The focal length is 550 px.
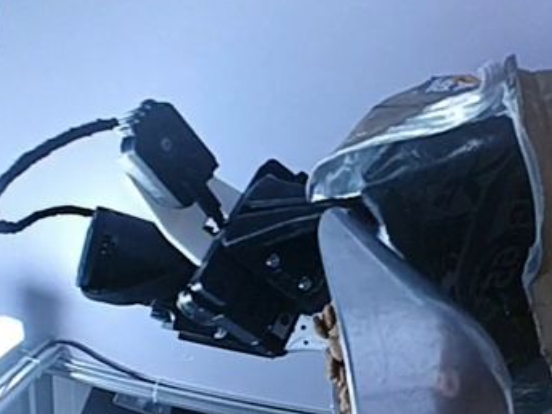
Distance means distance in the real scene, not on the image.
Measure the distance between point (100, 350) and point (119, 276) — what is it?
621 mm

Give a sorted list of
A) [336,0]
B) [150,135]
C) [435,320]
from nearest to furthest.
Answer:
[435,320]
[150,135]
[336,0]

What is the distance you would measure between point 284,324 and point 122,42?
0.643m

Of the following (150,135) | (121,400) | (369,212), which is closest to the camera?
(369,212)

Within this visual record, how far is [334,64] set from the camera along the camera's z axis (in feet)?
2.540

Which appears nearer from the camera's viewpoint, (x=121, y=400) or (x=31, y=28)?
(x=31, y=28)

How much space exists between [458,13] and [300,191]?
0.605 meters

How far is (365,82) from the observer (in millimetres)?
773

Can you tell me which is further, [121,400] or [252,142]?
[121,400]

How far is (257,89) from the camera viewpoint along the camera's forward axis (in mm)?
790

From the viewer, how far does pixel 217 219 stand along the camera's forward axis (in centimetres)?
29.7

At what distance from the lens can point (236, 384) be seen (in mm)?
871

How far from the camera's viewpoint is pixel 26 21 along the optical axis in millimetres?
806

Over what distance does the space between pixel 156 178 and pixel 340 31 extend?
57.5 cm

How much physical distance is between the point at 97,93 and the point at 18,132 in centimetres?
15.8

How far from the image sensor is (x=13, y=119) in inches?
32.85

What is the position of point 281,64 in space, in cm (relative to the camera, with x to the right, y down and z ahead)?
(0.5, -20.7, 78.1)

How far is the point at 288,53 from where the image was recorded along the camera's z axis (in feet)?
2.553

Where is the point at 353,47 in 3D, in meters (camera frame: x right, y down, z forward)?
(0.110, -0.233, 0.767)

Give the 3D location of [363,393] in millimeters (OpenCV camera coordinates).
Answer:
(15, 33, 91)

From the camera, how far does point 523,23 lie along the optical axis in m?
0.729

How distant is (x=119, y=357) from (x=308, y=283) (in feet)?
2.314

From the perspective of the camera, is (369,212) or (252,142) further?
(252,142)
